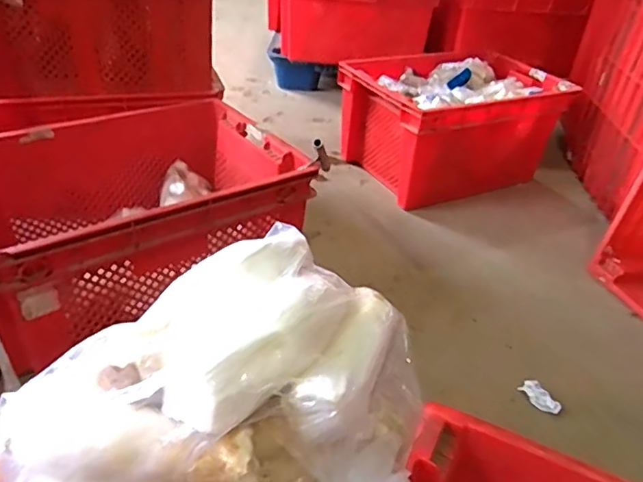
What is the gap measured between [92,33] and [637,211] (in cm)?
128.5

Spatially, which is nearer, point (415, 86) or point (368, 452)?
point (368, 452)

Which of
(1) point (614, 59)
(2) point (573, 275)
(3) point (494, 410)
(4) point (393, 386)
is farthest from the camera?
(1) point (614, 59)

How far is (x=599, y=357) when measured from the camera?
1.169 m

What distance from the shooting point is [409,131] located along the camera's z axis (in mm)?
1391

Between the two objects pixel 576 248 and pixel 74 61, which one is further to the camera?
pixel 576 248

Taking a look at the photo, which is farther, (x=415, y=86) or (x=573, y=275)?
(x=415, y=86)

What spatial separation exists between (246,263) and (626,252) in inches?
51.17

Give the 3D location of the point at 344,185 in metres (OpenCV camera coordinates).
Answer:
(0.068, -0.168, 1.612)

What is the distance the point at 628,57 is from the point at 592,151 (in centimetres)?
27.2

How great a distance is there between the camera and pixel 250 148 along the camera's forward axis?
113.3 centimetres

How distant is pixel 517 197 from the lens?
5.356 ft

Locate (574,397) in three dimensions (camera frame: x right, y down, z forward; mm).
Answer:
(479, 297, 1013)

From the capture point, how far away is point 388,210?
149.3 centimetres

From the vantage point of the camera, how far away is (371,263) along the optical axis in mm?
1254

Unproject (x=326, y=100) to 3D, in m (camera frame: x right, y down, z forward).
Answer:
(0.023, -0.570, 2.176)

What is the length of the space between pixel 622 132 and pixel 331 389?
1.595m

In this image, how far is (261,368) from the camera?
0.190m

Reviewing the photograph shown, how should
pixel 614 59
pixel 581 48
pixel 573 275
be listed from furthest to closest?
pixel 581 48
pixel 614 59
pixel 573 275

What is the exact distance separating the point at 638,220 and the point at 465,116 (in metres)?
0.476

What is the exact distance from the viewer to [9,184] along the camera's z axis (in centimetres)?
102.5

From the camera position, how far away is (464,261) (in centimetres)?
138.9

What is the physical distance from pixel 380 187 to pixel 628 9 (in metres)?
0.848
